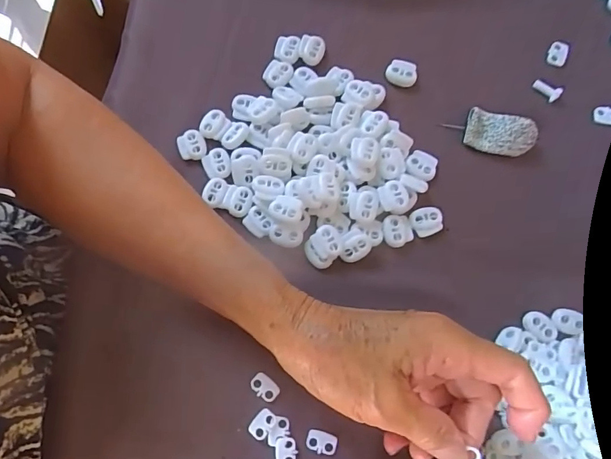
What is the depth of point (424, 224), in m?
0.295
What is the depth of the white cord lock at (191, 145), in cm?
30.9
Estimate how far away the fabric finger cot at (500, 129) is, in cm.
30.6
